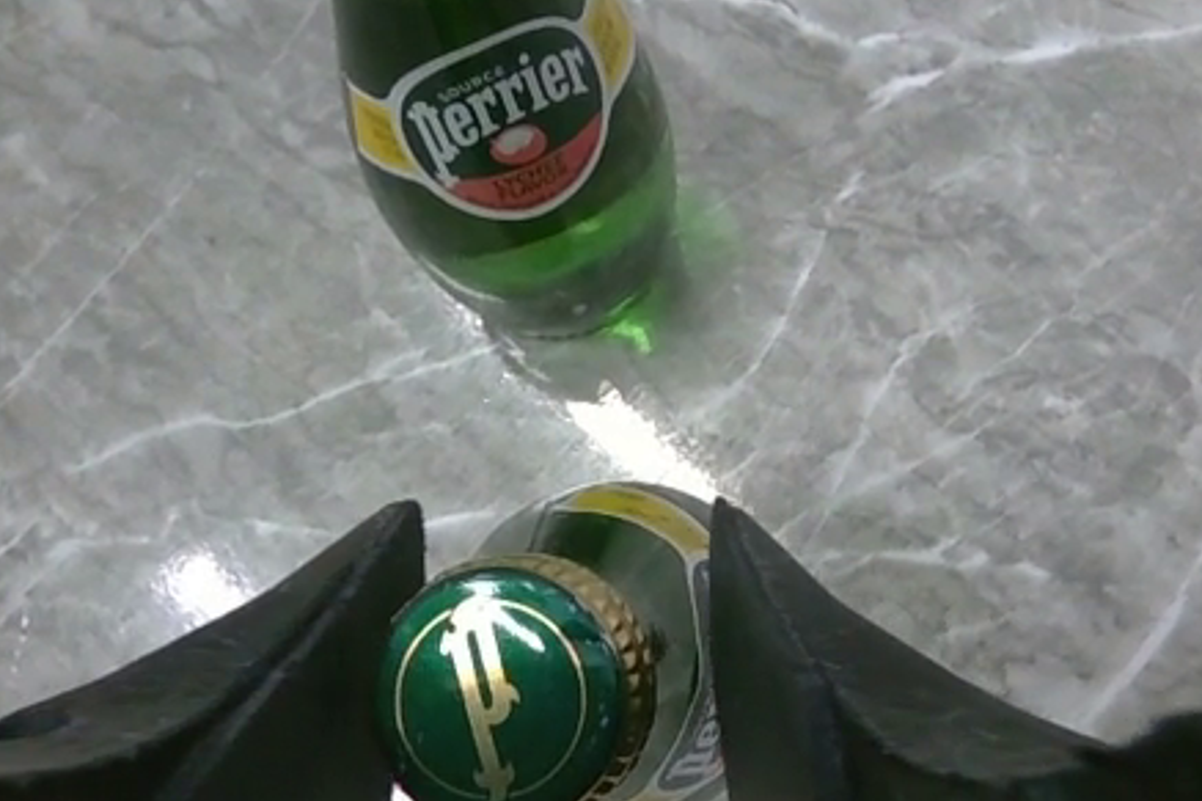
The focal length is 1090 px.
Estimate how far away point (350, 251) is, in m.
0.316
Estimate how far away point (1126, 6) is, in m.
0.300
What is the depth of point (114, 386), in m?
0.318
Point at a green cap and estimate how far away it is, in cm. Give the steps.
Position in the image: (518, 678)
Endpoints: (378, 695), (653, 695)
Apparent span = 653 − 378 = 275 px
Physical span ≈ 2.8 cm
Distance from the camera = focal length × physical span / apparent span = 1090 × 2.8 / 275 = 11.1 cm
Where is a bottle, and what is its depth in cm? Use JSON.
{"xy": [507, 116], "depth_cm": 18.3}
